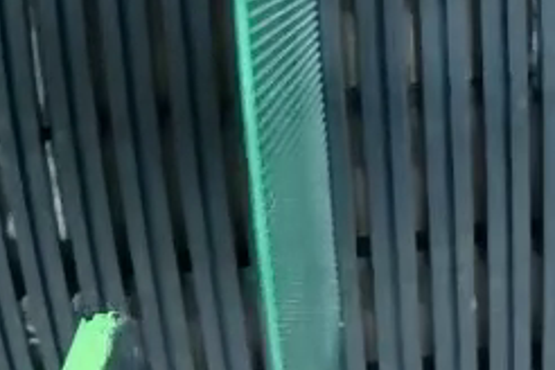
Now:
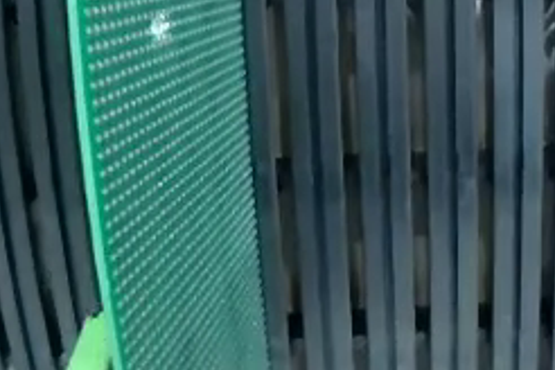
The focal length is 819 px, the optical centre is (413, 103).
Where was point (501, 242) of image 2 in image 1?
[551, 155]
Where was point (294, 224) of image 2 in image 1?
[360, 147]
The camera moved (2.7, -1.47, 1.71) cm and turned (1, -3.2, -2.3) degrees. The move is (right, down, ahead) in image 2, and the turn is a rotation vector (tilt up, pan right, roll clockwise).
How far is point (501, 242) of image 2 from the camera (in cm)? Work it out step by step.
Same point in image 1: (551, 155)
Lens distortion: small
With the camera's turn undone = (551, 155) rotated by (-1, 3.2, 2.3) degrees = (596, 177)
Disparity in x = 596 - 501 = 95 px
Pixels from centre = 596 - 413 = 183 px
Depth = (focal length × move right - pixels from centre × move ahead) / disparity = (819 × 2.7 - 183 × 1.71) / 95 = (2211.3 - 312.93) / 95 = 1898.37 / 95 = 20.0 cm
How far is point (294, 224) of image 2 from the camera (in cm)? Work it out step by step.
Same point in image 1: (360, 147)
Lens distortion: small
With the camera's turn undone = (360, 147) rotated by (-1, 3.2, 2.3) degrees = (404, 160)
Disparity in x = 404 - 294 = 110 px
Pixels from centre = 404 - 413 = -9 px
Depth = (focal length × move right - pixels from centre × move ahead) / disparity = (819 × 2.7 - (-9) × 1.71) / 110 = (2211.3 - (-15.39)) / 110 = 2226.69 / 110 = 20.2 cm
